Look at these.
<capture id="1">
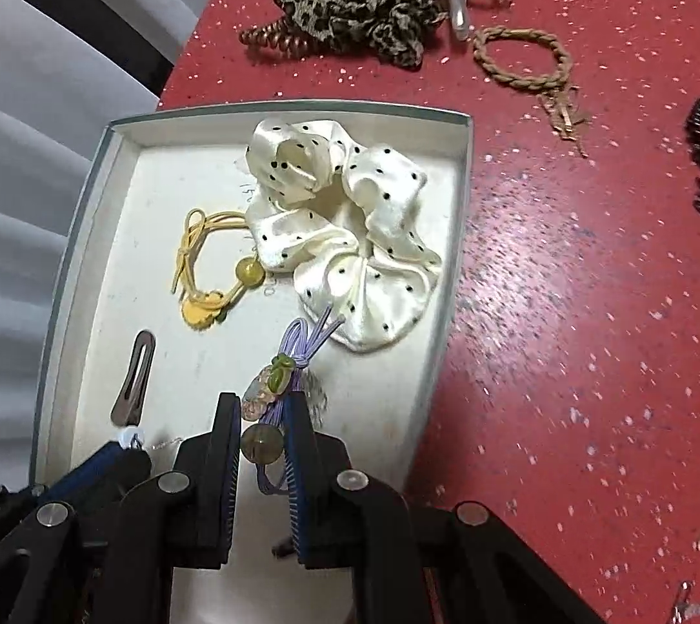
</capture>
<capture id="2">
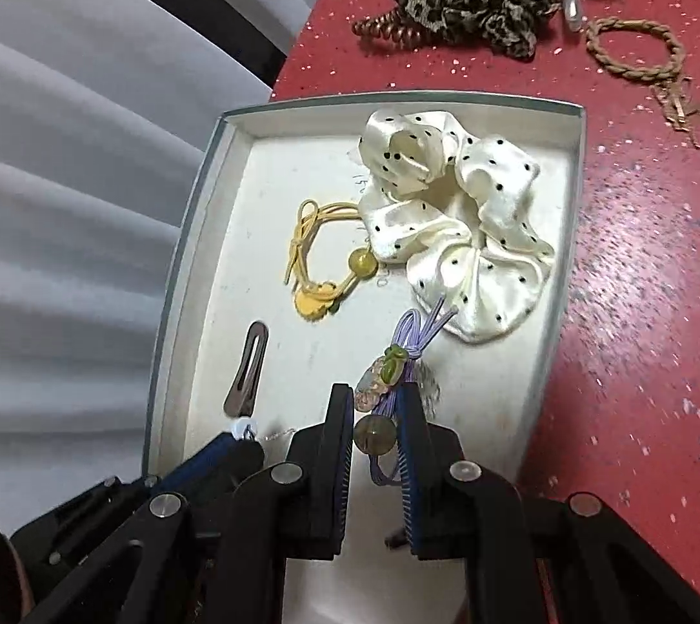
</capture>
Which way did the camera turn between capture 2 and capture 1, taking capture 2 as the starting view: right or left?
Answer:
right
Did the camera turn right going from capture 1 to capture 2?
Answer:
no
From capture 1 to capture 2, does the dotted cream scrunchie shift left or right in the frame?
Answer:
right
